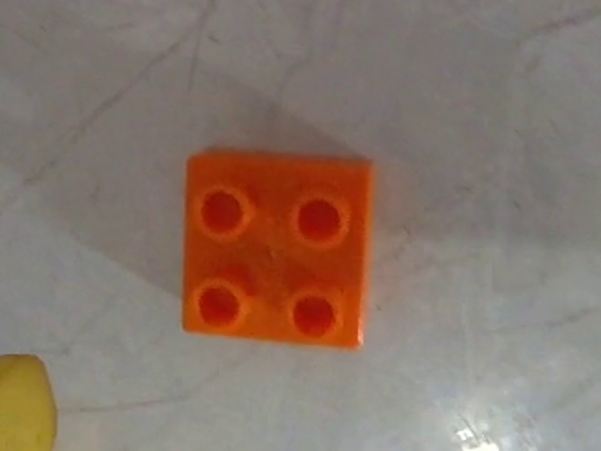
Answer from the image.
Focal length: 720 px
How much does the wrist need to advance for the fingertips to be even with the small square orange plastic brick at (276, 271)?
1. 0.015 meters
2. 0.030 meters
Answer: 2
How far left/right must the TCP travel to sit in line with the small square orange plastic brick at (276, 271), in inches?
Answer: left 0.6 inches
